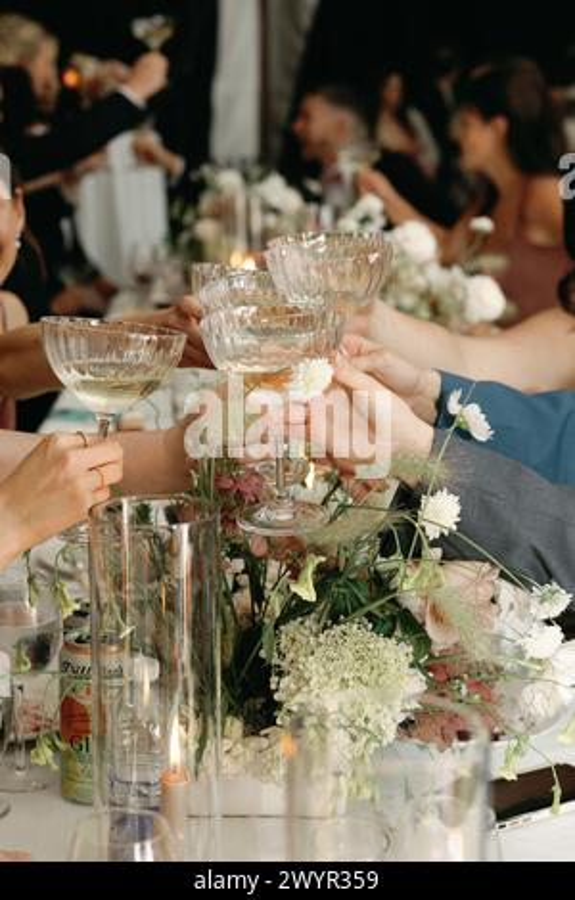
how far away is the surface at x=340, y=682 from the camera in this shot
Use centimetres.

Roughly 150.8 centimetres from the viewpoint.

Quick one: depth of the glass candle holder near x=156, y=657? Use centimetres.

Approximately 147.3 centimetres.

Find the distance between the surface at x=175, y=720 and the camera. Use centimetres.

The surface at x=175, y=720 sits about 148.1 centimetres away.

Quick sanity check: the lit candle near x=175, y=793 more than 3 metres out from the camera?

nope

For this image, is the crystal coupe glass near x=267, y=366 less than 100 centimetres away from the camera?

nope

